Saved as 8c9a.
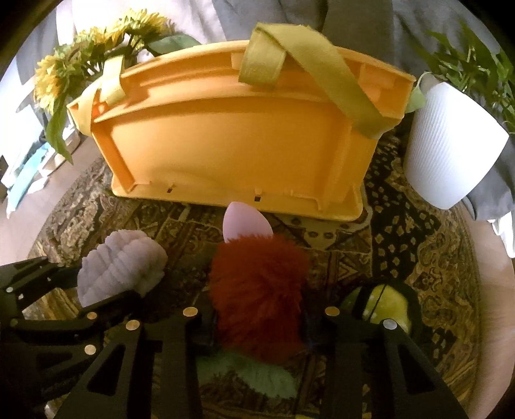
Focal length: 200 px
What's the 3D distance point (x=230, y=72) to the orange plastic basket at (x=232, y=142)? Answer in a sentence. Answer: The 3D distance between point (x=230, y=72) and the orange plastic basket at (x=232, y=142) comes to 5.7 centimetres.
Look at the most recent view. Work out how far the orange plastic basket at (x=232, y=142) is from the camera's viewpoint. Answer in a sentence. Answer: The depth of the orange plastic basket at (x=232, y=142) is 13.9 centimetres.
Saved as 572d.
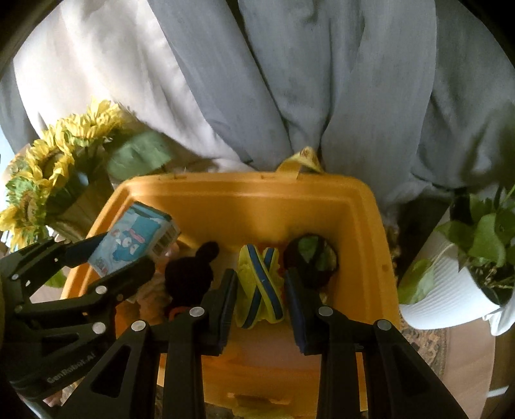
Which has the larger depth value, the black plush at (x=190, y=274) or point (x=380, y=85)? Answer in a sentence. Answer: Comparing point (x=380, y=85) and the black plush at (x=190, y=274), the more distant object is the black plush at (x=190, y=274).
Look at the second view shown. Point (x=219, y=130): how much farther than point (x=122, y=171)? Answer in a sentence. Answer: Along the optical axis, point (x=219, y=130) is offset behind point (x=122, y=171) by 11.2 centimetres.
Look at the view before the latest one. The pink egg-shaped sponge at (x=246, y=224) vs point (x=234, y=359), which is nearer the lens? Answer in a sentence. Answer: Of the pink egg-shaped sponge at (x=246, y=224) and point (x=234, y=359), the camera is closer to point (x=234, y=359).
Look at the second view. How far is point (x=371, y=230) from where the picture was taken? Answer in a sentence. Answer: The z-distance from the camera to point (x=371, y=230) is 14.3 centimetres.
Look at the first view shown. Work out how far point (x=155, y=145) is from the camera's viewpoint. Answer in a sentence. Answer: The camera is separated from point (x=155, y=145) by 15.0 centimetres.
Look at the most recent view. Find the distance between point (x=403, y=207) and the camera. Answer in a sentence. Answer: The distance from the camera to point (x=403, y=207) is 27.8 centimetres.
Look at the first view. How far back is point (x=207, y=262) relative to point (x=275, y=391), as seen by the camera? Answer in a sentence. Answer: How much farther point (x=207, y=262) is than point (x=275, y=391) from the camera: 9.5 centimetres.
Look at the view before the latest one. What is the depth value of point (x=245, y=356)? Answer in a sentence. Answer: From where the picture was taken, point (x=245, y=356) is about 7.4 centimetres away.
